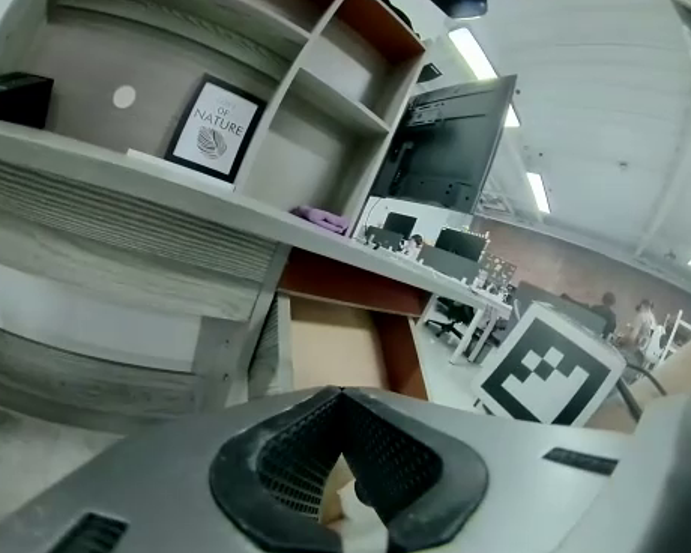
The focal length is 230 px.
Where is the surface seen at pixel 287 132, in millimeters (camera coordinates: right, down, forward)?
(-136, -343, 473)

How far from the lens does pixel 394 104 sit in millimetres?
487

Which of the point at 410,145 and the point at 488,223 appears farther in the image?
the point at 488,223

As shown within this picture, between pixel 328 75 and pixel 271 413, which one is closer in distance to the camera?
pixel 271 413

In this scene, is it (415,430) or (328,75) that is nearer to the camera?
(415,430)

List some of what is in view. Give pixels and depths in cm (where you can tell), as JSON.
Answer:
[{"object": "black box", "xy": [2, 93]}, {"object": "monitor", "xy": [448, 142], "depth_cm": 88.2}]

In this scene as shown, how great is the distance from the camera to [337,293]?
0.699 ft

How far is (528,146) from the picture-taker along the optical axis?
2.344 metres

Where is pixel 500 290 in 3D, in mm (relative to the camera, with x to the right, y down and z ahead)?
(1627, 155, 2109)

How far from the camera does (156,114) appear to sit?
313 mm

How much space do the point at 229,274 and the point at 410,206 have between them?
14.734 feet

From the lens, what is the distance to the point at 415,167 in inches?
39.99

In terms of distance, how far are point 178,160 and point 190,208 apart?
431mm

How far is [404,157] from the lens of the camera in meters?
1.076

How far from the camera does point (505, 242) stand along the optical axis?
4.482 meters

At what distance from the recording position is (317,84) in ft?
1.213

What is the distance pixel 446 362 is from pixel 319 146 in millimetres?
2304

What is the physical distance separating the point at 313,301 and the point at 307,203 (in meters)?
0.365
